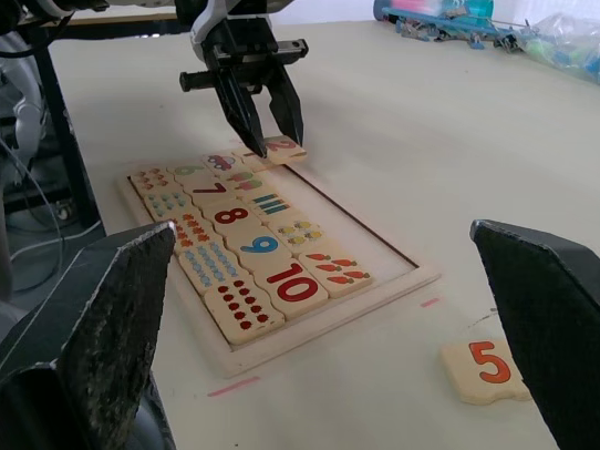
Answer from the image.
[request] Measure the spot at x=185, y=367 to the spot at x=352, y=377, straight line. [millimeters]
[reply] Approximately 71mm.
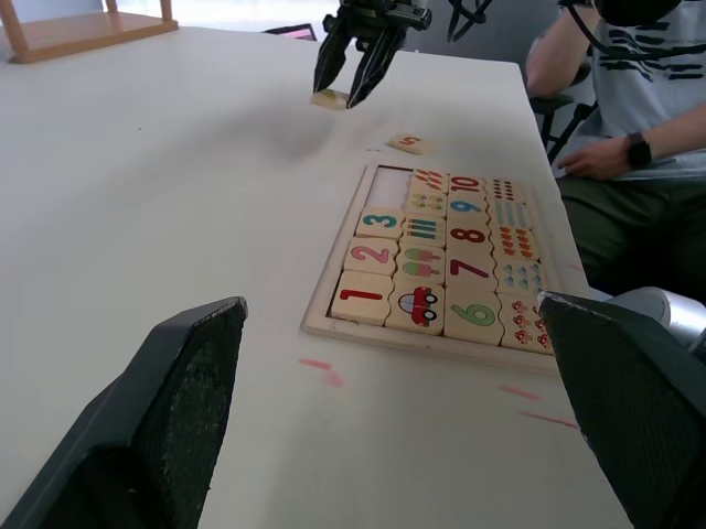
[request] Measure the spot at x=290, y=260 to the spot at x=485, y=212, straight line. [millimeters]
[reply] Approximately 141mm.
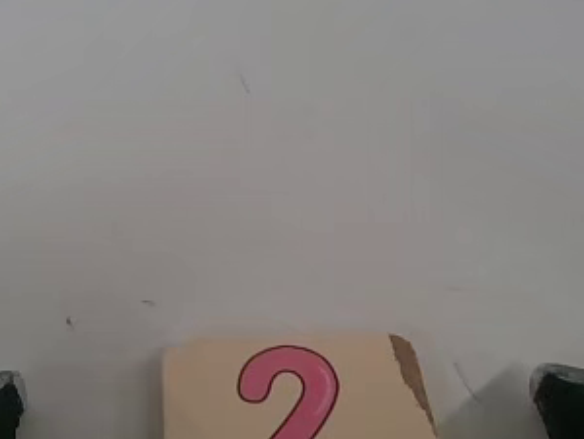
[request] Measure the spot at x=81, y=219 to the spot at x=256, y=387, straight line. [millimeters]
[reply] Approximately 44mm.
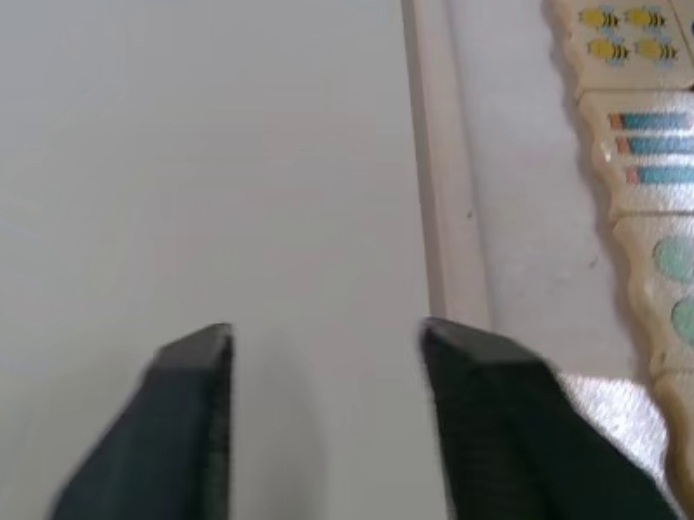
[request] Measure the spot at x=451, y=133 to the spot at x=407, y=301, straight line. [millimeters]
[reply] Approximately 47mm.
